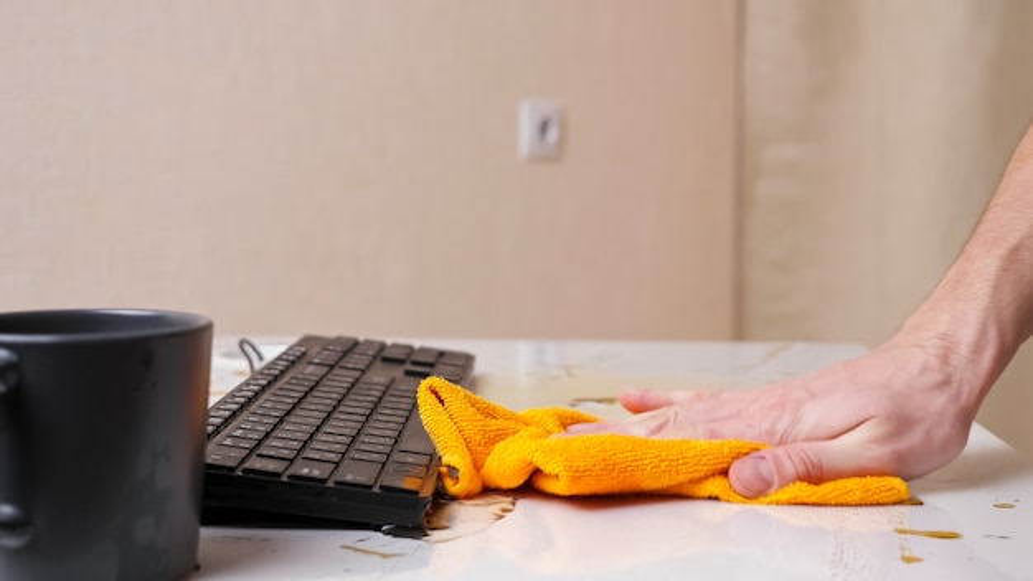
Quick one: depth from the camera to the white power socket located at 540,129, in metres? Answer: 2.468 metres
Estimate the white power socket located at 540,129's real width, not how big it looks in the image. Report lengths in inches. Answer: 3.4 inches
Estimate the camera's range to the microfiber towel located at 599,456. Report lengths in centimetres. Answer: 85.6 centimetres
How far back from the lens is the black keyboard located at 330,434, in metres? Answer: 0.877 metres
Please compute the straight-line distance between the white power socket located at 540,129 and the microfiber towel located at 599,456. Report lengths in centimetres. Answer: 164.3 centimetres
